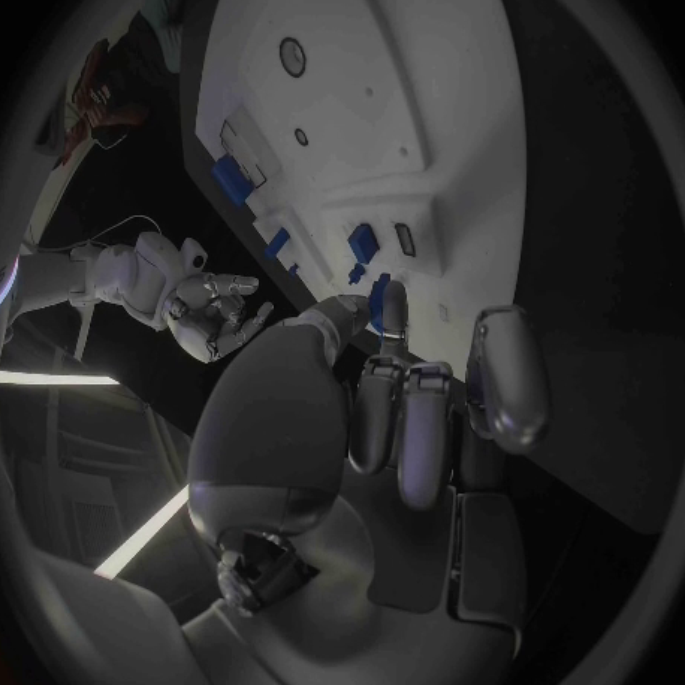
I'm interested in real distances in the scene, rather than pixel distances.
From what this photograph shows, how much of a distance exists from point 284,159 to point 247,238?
1.412 feet

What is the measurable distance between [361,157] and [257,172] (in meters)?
0.127

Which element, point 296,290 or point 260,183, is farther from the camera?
point 296,290

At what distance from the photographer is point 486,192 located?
0.079m

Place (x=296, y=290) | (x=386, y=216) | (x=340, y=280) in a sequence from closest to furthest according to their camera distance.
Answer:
(x=386, y=216), (x=340, y=280), (x=296, y=290)

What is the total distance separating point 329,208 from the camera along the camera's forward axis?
0.171 m

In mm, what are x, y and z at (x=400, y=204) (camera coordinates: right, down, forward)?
(37, -72, 116)

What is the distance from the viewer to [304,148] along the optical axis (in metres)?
0.129

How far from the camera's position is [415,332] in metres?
0.247

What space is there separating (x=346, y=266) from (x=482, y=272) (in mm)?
167

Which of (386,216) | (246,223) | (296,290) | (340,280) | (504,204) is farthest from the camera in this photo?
(296,290)

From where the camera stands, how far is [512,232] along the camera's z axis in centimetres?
8.2

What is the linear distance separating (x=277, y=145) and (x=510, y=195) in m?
0.192

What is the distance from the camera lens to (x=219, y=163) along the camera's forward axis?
0.203 m

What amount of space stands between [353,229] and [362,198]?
2.8cm

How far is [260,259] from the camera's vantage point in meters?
0.613

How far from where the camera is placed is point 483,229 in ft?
0.311

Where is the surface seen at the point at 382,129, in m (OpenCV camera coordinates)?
(0.021, -0.092, 0.085)

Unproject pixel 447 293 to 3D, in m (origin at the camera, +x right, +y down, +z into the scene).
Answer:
(0.090, -0.034, 0.157)

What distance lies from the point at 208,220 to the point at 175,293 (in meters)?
0.534

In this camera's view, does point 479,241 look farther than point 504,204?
Yes

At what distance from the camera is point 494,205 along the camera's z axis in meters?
0.080

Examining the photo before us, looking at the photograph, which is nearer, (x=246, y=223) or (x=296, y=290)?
(x=246, y=223)
